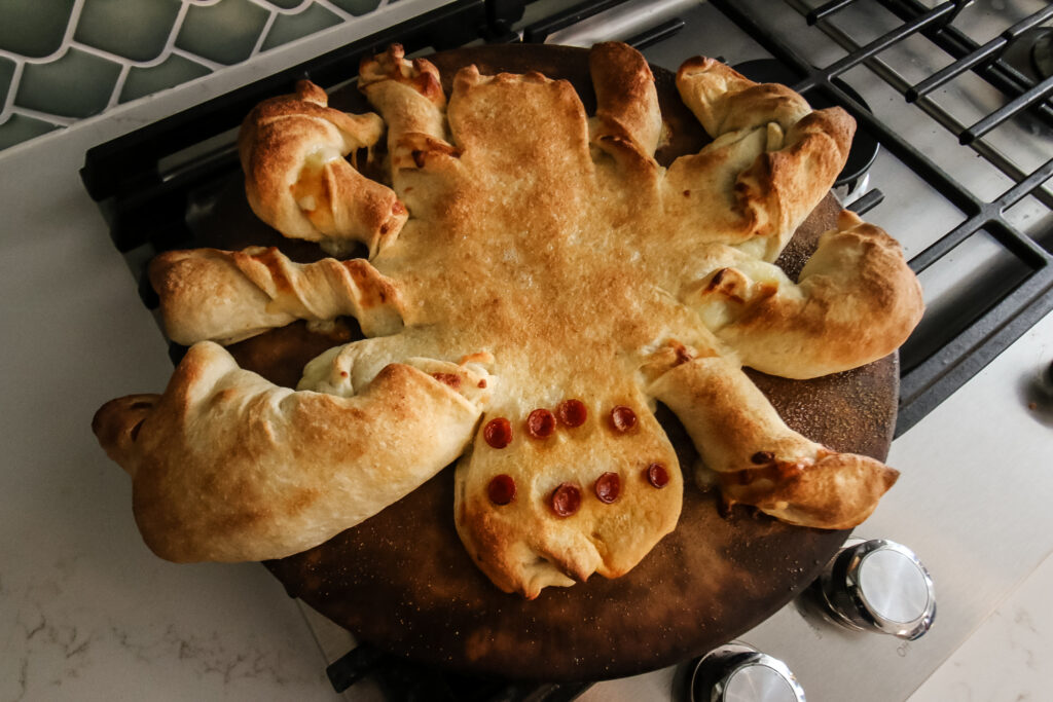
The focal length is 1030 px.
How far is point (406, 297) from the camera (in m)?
0.520
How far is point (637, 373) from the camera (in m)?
0.516
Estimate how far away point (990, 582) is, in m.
0.575
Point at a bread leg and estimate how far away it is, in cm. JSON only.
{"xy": [265, 293], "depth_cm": 51.7}
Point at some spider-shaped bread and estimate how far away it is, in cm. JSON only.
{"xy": [517, 321], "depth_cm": 52.0}
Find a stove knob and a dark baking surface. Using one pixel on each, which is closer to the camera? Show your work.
Stove knob: at (878, 588), depth ≈ 53.4 cm
Dark baking surface: at (598, 614), depth ≈ 48.5 cm
Compare the depths: 48.5 < 53.4
Closer: dark baking surface
